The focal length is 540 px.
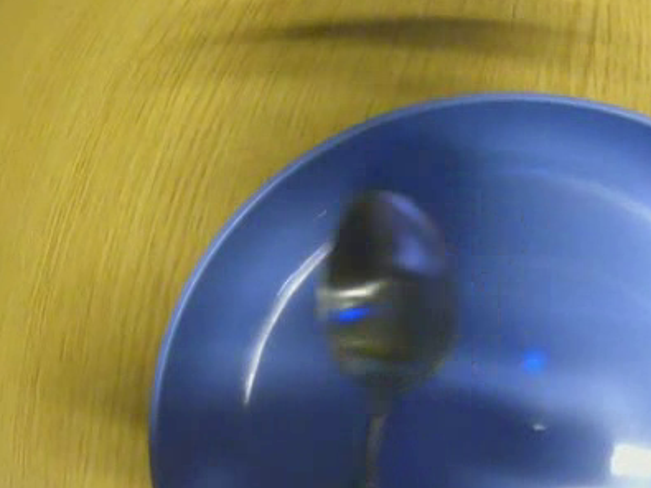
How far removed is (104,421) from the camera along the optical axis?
0.187 m

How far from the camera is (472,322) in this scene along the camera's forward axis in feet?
0.487

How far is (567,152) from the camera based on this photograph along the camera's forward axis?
0.142 m

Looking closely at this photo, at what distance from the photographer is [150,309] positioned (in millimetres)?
191

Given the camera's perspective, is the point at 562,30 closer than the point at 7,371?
Yes

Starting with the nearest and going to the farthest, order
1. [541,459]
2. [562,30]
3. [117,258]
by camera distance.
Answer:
[541,459] < [562,30] < [117,258]

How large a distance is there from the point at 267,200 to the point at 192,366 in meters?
0.057

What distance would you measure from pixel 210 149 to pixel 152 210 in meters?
0.034

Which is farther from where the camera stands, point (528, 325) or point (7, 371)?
point (7, 371)

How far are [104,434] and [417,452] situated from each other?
0.123 meters

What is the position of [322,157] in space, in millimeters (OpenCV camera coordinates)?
(-1, -27, 147)

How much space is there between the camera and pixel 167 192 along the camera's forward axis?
202 millimetres

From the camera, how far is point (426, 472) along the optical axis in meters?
0.141

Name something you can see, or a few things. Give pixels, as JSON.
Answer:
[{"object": "spoon", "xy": [384, 305]}]

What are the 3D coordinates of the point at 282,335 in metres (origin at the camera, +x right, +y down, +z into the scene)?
(-0.013, 0.031, 0.158)

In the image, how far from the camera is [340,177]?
0.151m

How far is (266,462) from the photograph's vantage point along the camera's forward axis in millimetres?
150

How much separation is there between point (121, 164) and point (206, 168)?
0.143 ft
